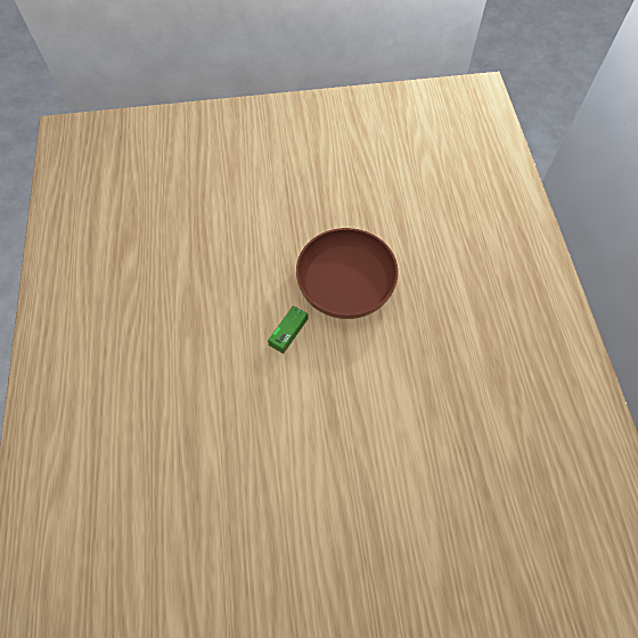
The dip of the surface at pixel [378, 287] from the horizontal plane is 1°.
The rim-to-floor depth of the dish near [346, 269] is 2.2 centimeters.
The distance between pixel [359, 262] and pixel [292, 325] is 11.6 centimeters.
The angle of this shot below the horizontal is 63°.
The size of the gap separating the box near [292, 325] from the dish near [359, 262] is 0.9 centimeters.
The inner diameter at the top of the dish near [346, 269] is 11.0 centimeters.
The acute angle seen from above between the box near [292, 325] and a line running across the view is 58°.
